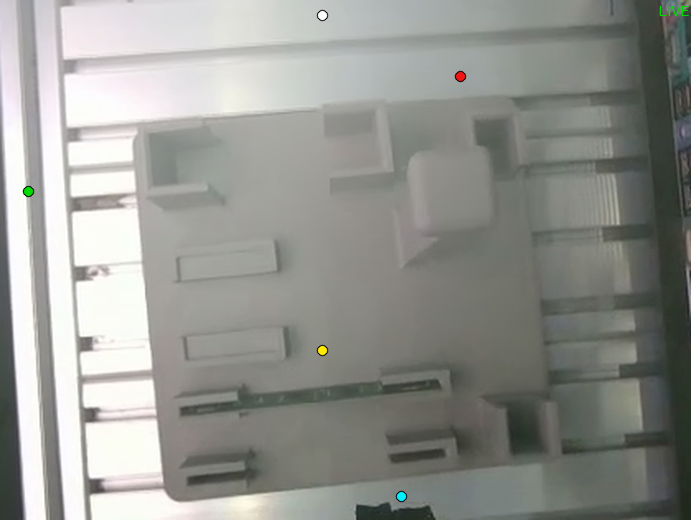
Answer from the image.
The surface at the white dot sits 0.38 metres from the camera.
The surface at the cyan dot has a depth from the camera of 0.36 metres.
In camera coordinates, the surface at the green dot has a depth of 0.37 metres.
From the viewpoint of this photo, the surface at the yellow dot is 0.36 metres away.
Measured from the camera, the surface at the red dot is 0.38 metres away.
